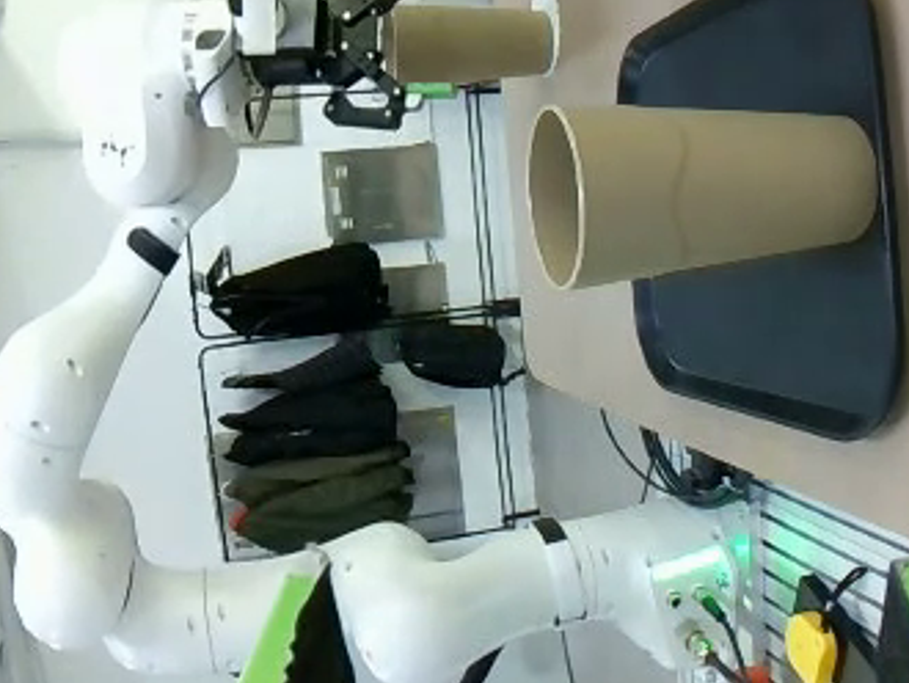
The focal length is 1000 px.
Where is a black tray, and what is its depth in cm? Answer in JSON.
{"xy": [791, 337], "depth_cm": 58.2}
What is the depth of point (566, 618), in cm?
97.4
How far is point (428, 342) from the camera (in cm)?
396.6
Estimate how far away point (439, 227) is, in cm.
426.5
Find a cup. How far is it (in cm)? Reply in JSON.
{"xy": [640, 191], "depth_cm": 42.7}
